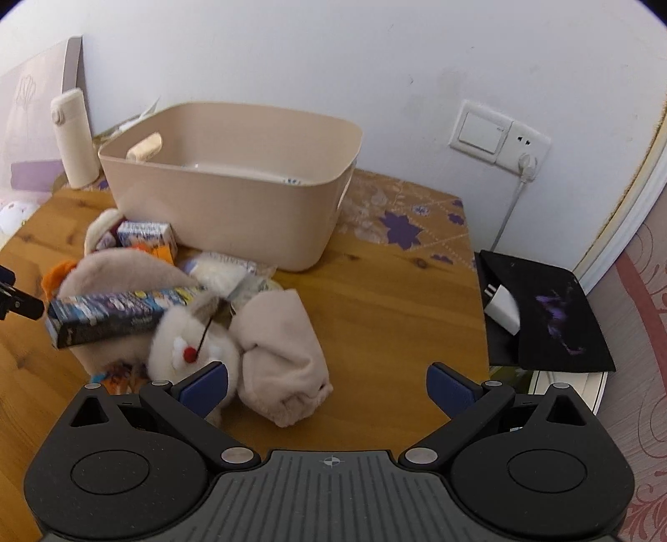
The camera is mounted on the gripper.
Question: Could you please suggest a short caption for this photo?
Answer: Gripper facing a cluttered wooden table

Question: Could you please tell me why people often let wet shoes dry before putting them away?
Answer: Drying them first helps prevent mould and bad smells.

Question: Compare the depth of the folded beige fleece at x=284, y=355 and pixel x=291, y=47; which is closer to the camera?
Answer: the folded beige fleece at x=284, y=355

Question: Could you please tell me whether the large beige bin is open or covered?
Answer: The large beige bin is open at the top.

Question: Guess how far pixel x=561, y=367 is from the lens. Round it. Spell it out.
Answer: fourteen inches

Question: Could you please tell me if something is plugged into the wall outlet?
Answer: Yes, a white plug is.

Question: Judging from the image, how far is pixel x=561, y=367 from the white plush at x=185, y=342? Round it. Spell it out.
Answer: nineteen inches

